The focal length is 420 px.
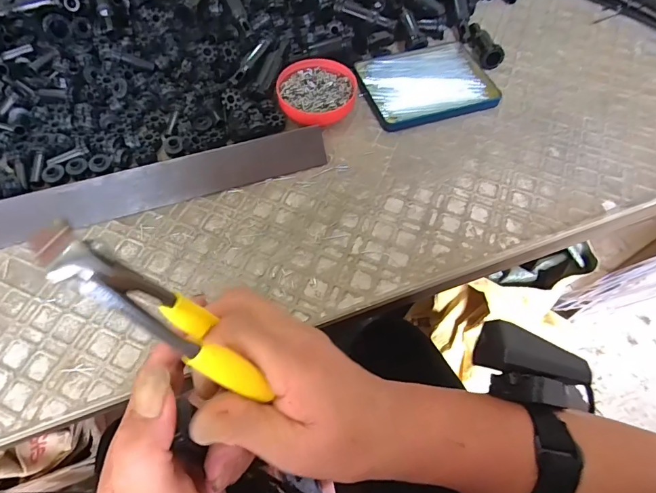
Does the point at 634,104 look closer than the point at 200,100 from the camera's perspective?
No

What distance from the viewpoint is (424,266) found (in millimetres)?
332

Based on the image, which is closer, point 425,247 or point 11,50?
point 425,247

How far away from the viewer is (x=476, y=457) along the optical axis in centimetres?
21.8

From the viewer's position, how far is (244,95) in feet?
1.322

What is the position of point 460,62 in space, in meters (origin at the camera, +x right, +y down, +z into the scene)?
(0.149, -0.208, 0.476)

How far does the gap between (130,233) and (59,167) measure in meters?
0.098

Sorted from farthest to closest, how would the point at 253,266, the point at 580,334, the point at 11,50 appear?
the point at 580,334 → the point at 11,50 → the point at 253,266

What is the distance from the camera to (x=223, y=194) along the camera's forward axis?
1.201 feet

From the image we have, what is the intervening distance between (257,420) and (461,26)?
0.491 meters

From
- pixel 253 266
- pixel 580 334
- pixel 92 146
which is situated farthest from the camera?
pixel 580 334

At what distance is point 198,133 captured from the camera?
38.8 cm

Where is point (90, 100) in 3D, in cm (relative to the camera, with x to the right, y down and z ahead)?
(-23.0, -14.1, 40.1)

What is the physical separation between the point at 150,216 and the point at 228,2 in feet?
0.765

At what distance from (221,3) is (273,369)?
0.393 meters

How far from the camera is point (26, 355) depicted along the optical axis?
289 millimetres

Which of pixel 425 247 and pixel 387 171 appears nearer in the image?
pixel 425 247

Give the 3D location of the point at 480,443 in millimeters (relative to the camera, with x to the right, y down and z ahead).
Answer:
(81, 105, 220)

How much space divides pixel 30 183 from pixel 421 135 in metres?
0.357

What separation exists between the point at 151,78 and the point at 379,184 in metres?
0.242

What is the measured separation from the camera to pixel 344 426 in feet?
0.624

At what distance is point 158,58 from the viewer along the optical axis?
16.51 inches

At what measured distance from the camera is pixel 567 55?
486 millimetres
